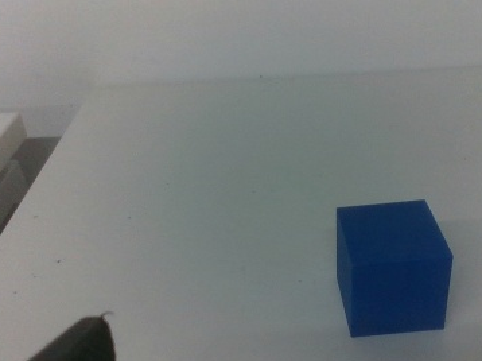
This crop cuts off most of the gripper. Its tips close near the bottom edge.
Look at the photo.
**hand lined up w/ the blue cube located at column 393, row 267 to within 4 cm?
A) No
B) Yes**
A)

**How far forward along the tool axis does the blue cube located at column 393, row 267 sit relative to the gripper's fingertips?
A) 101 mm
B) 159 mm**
B)

